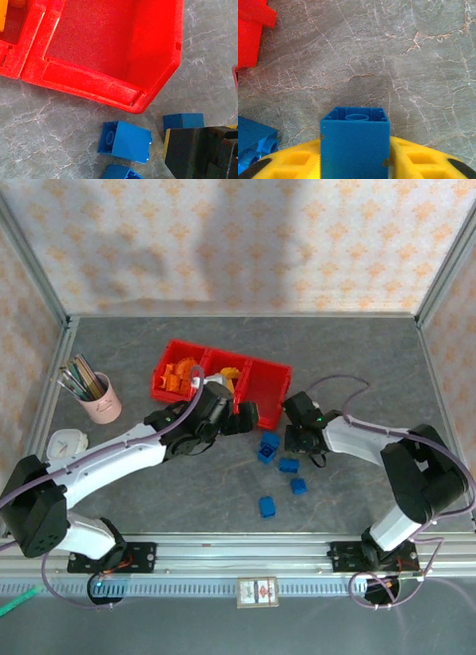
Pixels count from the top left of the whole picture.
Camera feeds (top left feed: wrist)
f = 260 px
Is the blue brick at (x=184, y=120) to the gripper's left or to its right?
Right, I think.
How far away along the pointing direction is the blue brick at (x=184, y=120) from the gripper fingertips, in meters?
Looks like 0.156 meters.
